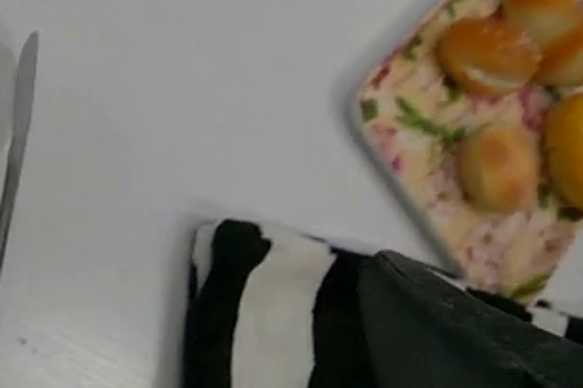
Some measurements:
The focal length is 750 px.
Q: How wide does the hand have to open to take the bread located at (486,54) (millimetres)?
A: The physical width of the bread located at (486,54) comes out to 73 millimeters.
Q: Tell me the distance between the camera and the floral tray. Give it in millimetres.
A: Along the camera's viewing axis, the floral tray is 532 millimeters out.
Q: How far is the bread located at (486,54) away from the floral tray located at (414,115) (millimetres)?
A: The distance separating the bread located at (486,54) and the floral tray located at (414,115) is roughly 66 millimeters.
